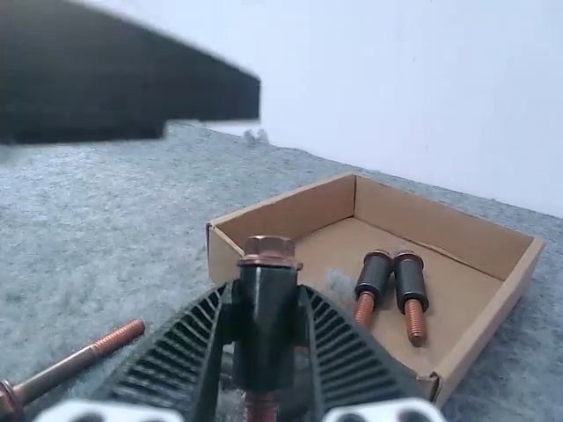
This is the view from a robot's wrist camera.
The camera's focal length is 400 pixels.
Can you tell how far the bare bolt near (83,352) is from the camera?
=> ~189 millimetres
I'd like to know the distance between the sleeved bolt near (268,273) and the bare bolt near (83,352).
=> ~131 millimetres
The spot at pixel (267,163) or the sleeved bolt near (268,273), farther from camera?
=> the spot at pixel (267,163)
